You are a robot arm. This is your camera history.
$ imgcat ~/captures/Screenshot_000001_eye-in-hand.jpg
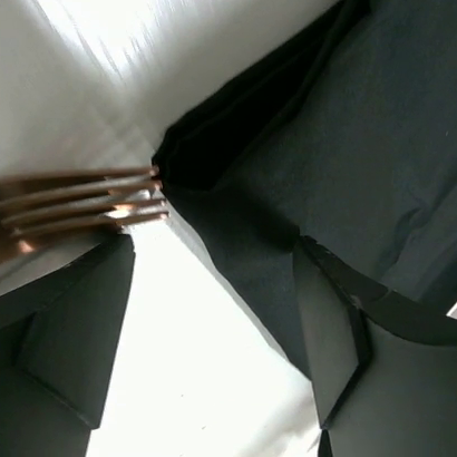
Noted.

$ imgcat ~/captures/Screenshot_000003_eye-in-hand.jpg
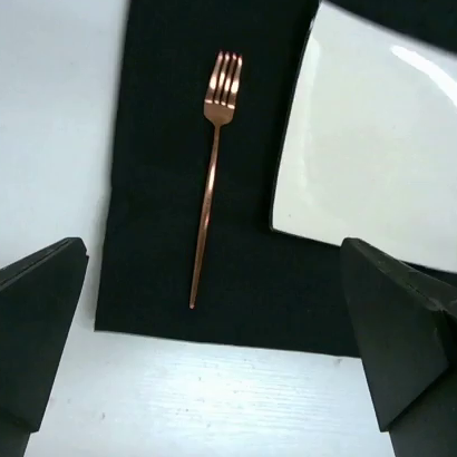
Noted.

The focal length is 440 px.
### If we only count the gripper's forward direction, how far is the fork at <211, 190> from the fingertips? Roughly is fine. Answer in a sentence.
It's 16 cm.

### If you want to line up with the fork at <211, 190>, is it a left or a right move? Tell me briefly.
Left, as far as I can tell.

